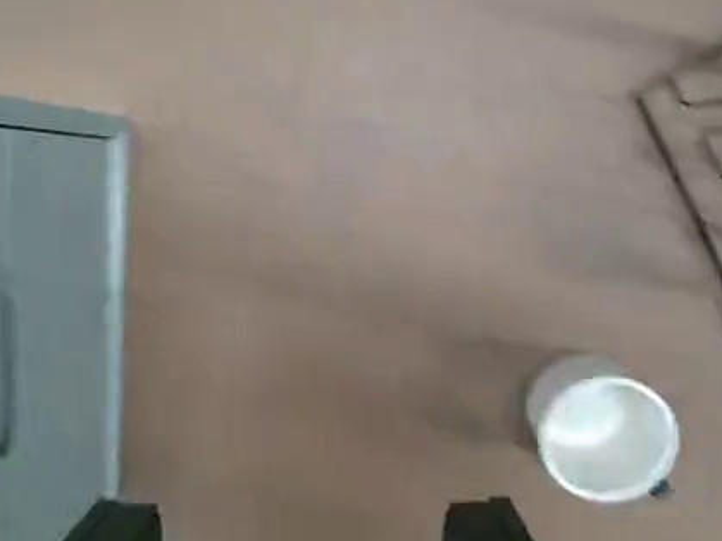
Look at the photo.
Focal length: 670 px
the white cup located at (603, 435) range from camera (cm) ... 54
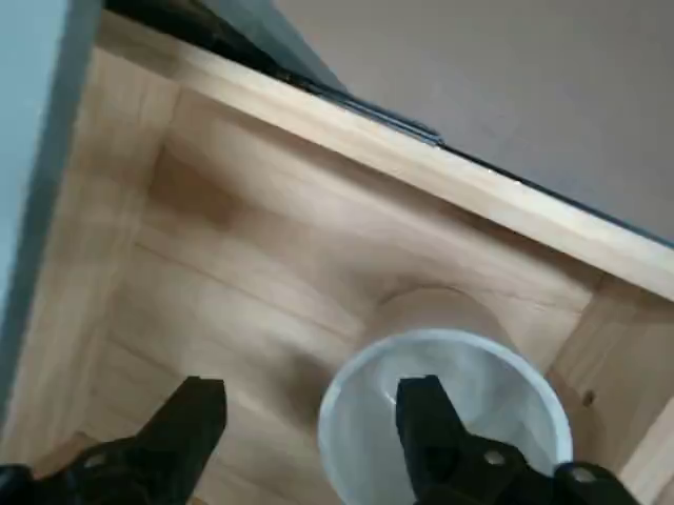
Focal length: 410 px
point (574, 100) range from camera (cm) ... 36
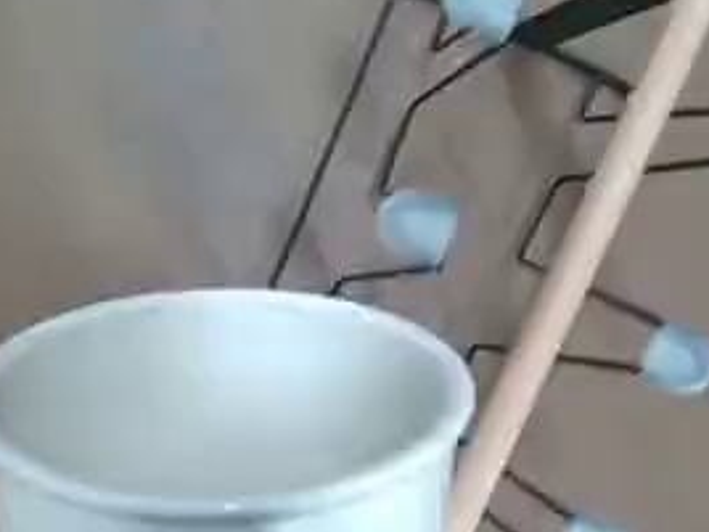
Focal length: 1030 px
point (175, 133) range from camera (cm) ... 48
